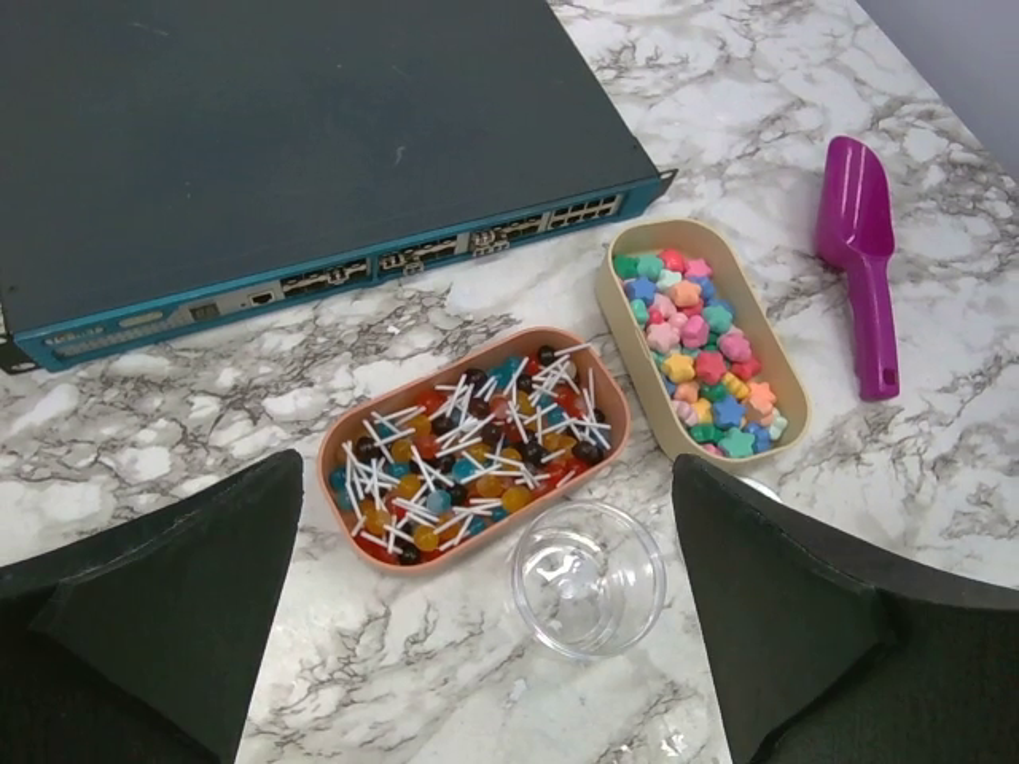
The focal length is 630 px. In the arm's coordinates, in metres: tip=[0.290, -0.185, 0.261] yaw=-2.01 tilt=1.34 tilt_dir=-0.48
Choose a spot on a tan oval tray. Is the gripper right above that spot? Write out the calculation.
Tan oval tray: pixel (521, 343)
Where the gripper would land: (430, 608)
Error right in the image ≈ 0.047 m
Error up in the image ≈ 0.163 m
Image right, in the arm's axes = (cos(yaw), sin(yaw)) = (cos(-2.01), sin(-2.01)) = (-0.425, -0.905)
Image up, in the arm's axes = (-sin(yaw), cos(yaw)) = (0.905, -0.425)
Move = error right · image right + error up · image up = 0.047 · (-0.425, -0.905) + 0.163 · (0.905, -0.425) = (0.128, -0.112) m
Target = tip + move = (0.290, -0.185) + (0.128, -0.112) = (0.418, -0.297) m
Length of the move = √(0.128² + (-0.112)²) = 0.170 m
Lined up (within 0.02 m)? 0.170 ≥ 0.02, so no
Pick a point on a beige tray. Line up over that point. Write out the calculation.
Beige tray: pixel (691, 237)
Where the gripper would land: (430, 608)
Error right in the image ≈ 0.182 m
Error up in the image ≈ 0.272 m
Image right, in the arm's axes = (cos(yaw), sin(yaw)) = (cos(-2.01), sin(-2.01)) = (-0.425, -0.905)
Image up, in the arm's axes = (-sin(yaw), cos(yaw)) = (0.905, -0.425)
Move = error right · image right + error up · image up = 0.182 · (-0.425, -0.905) + 0.272 · (0.905, -0.425) = (0.169, -0.280) m
Target = tip + move = (0.290, -0.185) + (0.169, -0.280) = (0.459, -0.465) m
Length of the move = √(0.169² + (-0.280)²) = 0.327 m
Lined up to begin with (within 0.02 m)? 0.327 ≥ 0.02, so no
